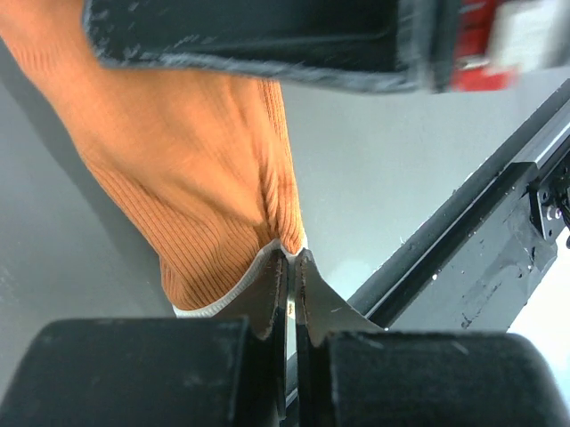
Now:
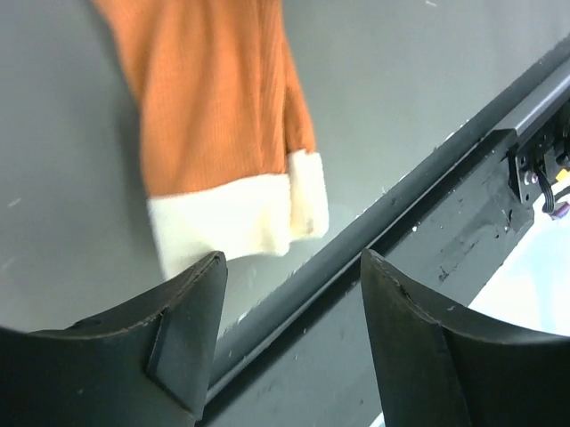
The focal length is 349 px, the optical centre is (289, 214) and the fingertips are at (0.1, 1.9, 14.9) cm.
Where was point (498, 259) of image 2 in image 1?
[522, 299]
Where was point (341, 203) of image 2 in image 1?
[357, 259]
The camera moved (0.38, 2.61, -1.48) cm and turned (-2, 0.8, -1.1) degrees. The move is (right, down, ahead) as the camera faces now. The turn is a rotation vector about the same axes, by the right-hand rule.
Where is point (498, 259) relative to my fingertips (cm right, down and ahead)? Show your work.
Same point in image 1: (522, 299)
Lens distortion: small
With the camera's turn undone = (522, 299) rotated by (2, -0.8, 1.1) degrees = (512, 290)
Shift in y = 290 − 259 = 31 px
Pixels from centre = 290 − 214 = 76 px
Depth = (focal length × move down − pixels from centre × move ahead) / shift = (349 × 2.61 − 76 × (-1.48)) / 31 = (910.89 − (-112.48)) / 31 = 1023.37 / 31 = 33.0 cm
Right of the camera ≈ 20.0 cm
Down from the camera ≈ 4.3 cm
From the fingertips = (right, down, depth) − fingertips = (20.0, 4.3, 33.0) − (0.1, 1.9, 14.9) = (19.9, 2.4, 18.1) cm
Would closing now pinch that exact spot? no
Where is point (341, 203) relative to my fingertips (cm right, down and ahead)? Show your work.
Same point in image 1: (357, 259)
Lens distortion: small
With the camera's turn undone = (357, 259) rotated by (2, -0.8, 1.1) degrees = (351, 248)
Shift in y = 248 − 203 = 45 px
Pixels from centre = 248 − 214 = 34 px
Depth = (focal length × move down − pixels from centre × move ahead) / shift = (349 × 2.61 − 34 × (-1.48)) / 45 = (910.89 − (-50.32)) / 45 = 961.21 / 45 = 21.4 cm
Right of the camera = (x − centre x) × depth / focal length = (341 − 289) × 21.4 / 349 = 3.2 cm
Down from the camera = (y − centre y) × depth / focal length = (203 − 214) × 21.4 / 349 = -0.7 cm
From the fingertips = (right, down, depth) − fingertips = (3.2, -0.7, 21.4) − (0.1, 1.9, 14.9) = (3.1, -2.6, 6.5) cm
Would closing now pinch that exact spot? no
